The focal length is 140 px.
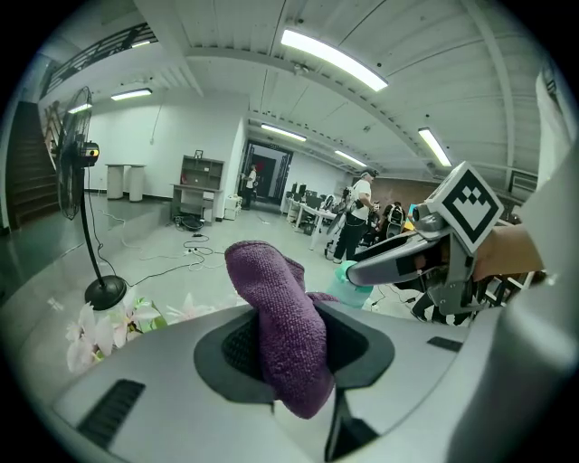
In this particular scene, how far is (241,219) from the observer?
3.498 m

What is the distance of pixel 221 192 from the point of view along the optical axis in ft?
8.770

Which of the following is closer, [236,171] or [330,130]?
[330,130]

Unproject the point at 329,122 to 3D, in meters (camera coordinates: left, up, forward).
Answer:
(-0.918, 2.696, 2.743)

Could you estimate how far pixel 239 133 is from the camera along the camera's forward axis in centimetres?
261.5

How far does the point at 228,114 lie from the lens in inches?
86.02

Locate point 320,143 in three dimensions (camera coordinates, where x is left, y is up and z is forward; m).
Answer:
(-0.859, 2.692, 3.633)

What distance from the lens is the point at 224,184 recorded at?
2.661 metres

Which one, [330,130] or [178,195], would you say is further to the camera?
[330,130]

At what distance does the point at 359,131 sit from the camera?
2.698m

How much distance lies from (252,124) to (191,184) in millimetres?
2661

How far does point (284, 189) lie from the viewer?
495.2 centimetres

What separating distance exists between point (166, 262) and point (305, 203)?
2.952 meters

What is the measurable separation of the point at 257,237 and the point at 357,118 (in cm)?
326.9

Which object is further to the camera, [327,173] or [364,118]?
[327,173]

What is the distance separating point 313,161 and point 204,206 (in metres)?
4.123

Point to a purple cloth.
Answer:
[285, 320]

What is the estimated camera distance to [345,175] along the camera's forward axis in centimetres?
530.1
